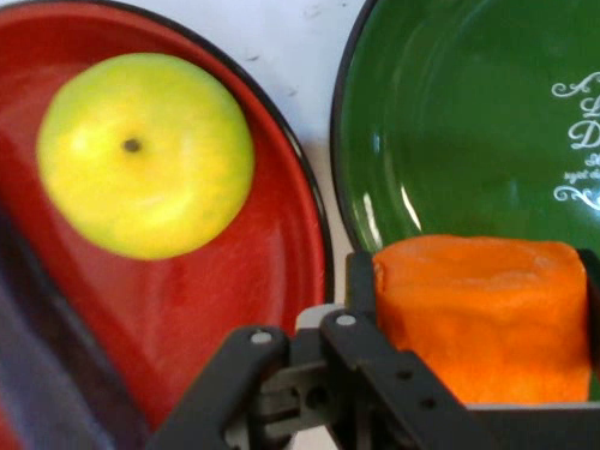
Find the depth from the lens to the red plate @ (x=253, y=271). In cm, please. 33.1cm
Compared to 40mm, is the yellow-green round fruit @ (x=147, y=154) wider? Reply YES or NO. YES
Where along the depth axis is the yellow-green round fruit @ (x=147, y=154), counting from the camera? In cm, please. 26.9cm
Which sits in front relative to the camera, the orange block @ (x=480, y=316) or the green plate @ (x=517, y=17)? the orange block
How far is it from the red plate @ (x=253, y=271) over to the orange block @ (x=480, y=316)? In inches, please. 7.5in
